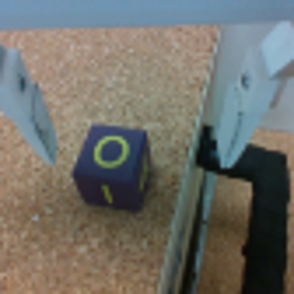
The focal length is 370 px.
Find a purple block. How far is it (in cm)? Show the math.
Location: (110, 169)
Opposite edges: (106, 203), (117, 127)
Apparent size = √((117 − 106)² + (203 − 127)²) = 77 px
Physical size ≈ 4.4 cm
Depth = focal length × physical size ÷ apparent size = 370 × 4.4 ÷ 77 = 21.1 cm
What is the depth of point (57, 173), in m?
0.237
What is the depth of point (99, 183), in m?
0.198
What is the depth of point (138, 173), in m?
0.198
